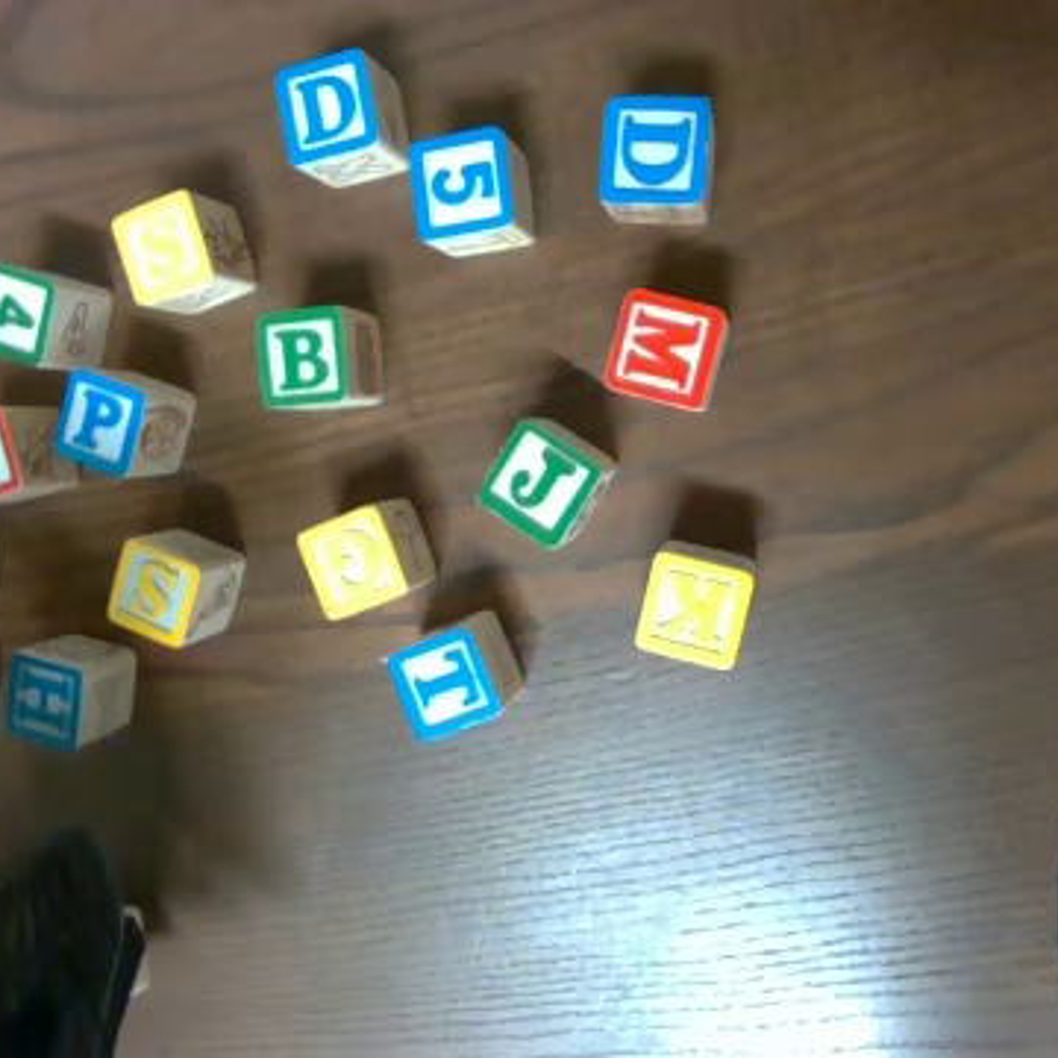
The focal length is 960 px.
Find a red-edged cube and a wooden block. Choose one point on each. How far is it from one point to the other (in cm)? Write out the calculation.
Red-edged cube: pixel (671, 327), depth ~ 27.5 cm
Wooden block: pixel (468, 163), depth ~ 28.3 cm
Offset in the image plane ~ 7.8 cm
Depth offset = 28.3 - 27.5 = 0.8 cm
Total distance = sqrt(offset in the image plane**2 + depth offset**2) = sqrt(7.8**2 + 0.8**2) = 7.8 cm
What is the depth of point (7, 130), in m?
0.35
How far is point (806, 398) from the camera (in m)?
0.30
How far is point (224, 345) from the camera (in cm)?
33.8
